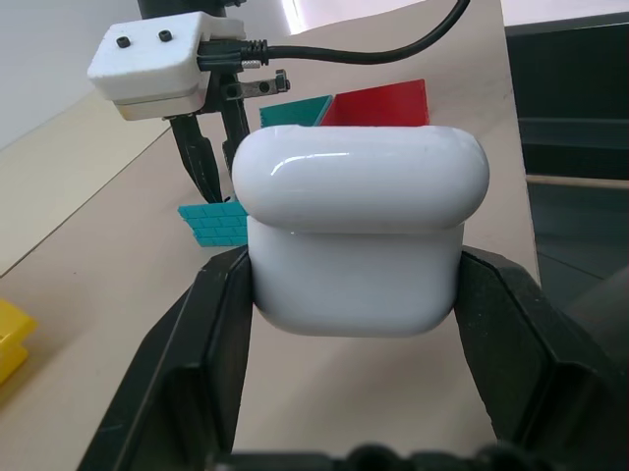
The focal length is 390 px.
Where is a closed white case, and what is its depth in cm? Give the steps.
Location: (358, 241)
Edges: (248, 231), (463, 231)
Span in the image = 463 - 248 = 215 px
Physical span: about 4.8 cm
Distance = focal length * physical span / span in the image = 390 * 4.8 / 215 = 8.7 cm
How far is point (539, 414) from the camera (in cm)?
6.4
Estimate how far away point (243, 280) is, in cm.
8.6
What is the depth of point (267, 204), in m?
0.073
